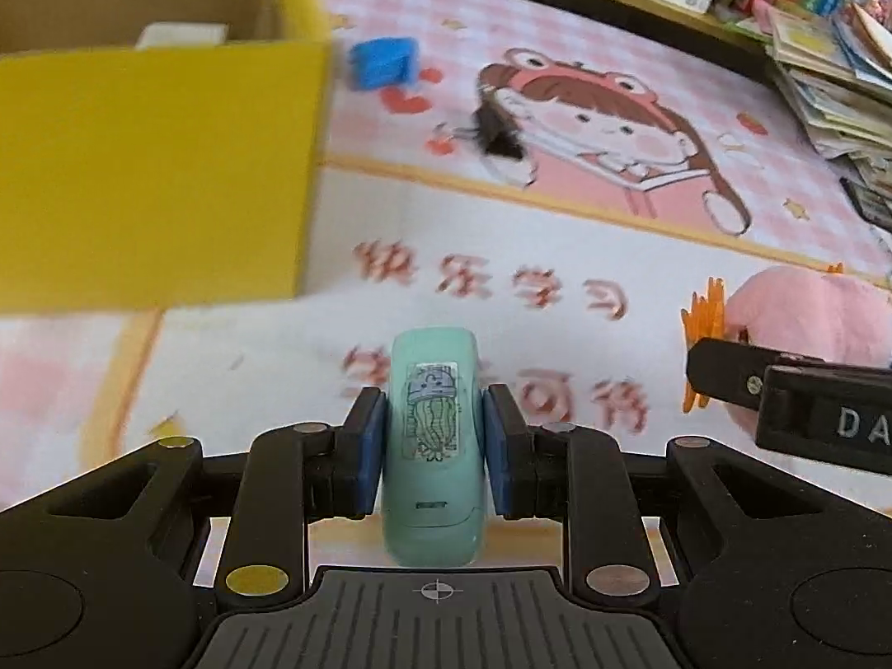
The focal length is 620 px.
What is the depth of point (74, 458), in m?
0.18
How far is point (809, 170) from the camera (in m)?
0.51
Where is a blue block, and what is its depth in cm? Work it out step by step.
Pixel: (384, 61)
Endpoints: (350, 66), (418, 58)
Apparent size = sqrt((418 - 350)^2 + (66 - 58)^2) = 68 px
True size: about 4.5 cm
Distance = focal length * true size / apparent size = 620 * 4.5 / 68 = 41.0 cm
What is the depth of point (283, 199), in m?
0.21
